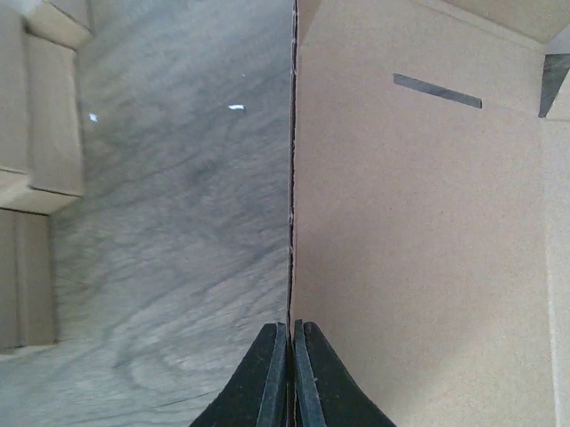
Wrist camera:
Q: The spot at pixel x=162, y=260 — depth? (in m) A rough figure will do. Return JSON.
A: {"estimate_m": 0.31}
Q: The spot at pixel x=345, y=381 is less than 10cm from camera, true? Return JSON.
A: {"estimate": true}
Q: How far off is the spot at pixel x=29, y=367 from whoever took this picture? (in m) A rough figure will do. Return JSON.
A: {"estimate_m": 0.36}
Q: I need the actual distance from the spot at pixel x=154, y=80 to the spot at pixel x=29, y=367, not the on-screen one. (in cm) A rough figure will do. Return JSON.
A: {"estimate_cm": 32}
